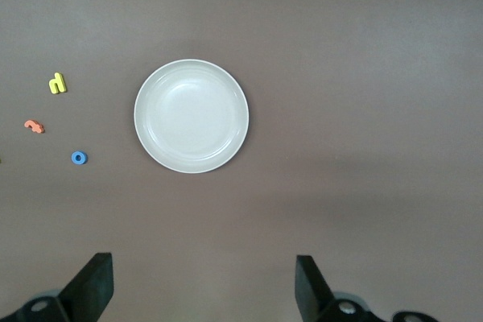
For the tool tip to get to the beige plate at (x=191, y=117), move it 0.049 metres to the left, 0.070 metres up and 0.406 metres forward.
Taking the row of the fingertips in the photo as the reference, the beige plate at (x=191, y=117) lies above it.
